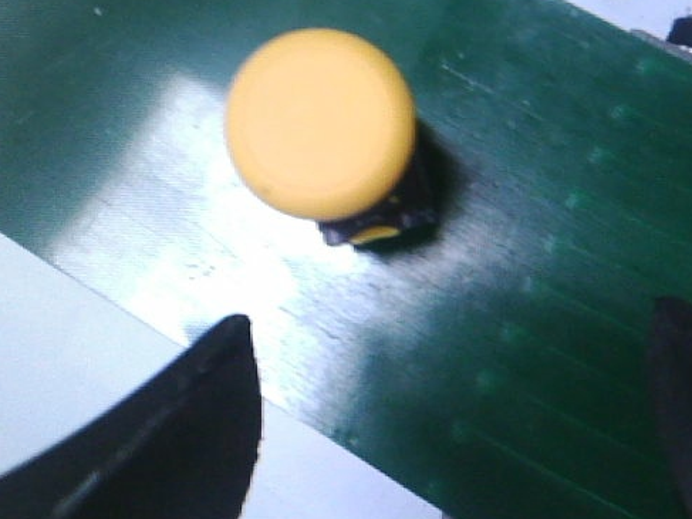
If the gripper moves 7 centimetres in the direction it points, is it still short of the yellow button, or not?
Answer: nope
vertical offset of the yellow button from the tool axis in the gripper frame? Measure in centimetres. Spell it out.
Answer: three centimetres up
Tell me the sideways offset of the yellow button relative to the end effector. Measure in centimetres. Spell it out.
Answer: three centimetres to the left
